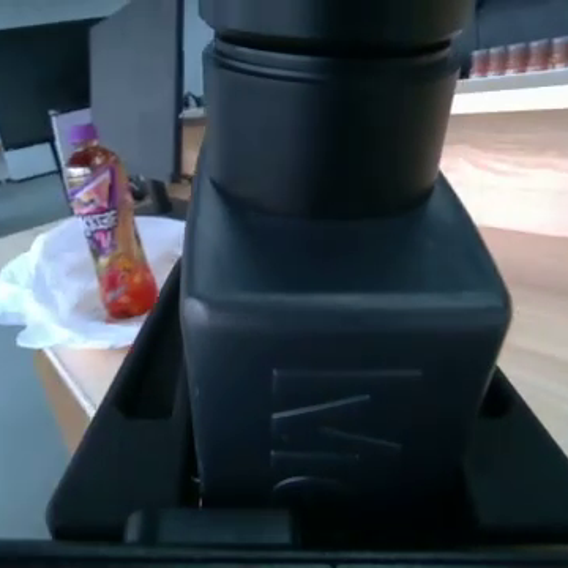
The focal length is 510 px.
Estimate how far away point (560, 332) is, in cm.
40.9
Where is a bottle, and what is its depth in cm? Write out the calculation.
Location: (100, 198)
Edge pixels: (84, 226), (133, 213)
Span in pixels = √((133 − 84)² + (226 − 213)²) = 51 px
Actual span ≈ 5.6 cm
Depth = focal length × actual span ÷ span in pixels = 510 × 5.6 ÷ 51 = 56.0 cm
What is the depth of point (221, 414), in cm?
6.5
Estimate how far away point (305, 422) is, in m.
0.065
